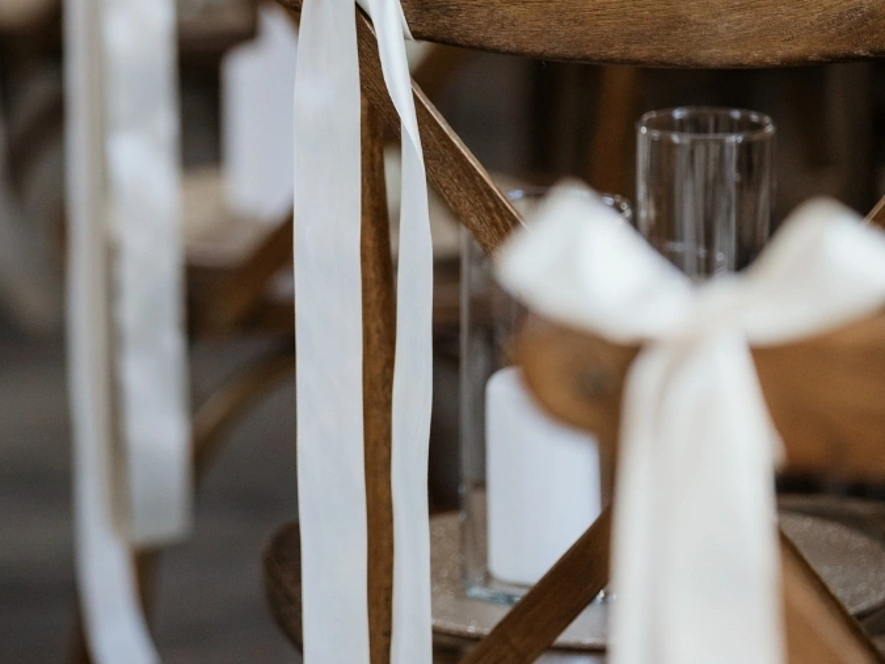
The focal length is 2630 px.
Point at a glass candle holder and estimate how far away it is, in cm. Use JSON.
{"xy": [515, 445], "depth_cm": 122.8}
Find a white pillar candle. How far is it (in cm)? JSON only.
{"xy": [532, 483], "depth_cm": 123.1}
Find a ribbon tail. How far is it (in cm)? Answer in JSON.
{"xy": [143, 114], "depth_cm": 159.5}
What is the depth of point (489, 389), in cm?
123.1
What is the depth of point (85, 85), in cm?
159.2
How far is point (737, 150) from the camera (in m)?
1.21
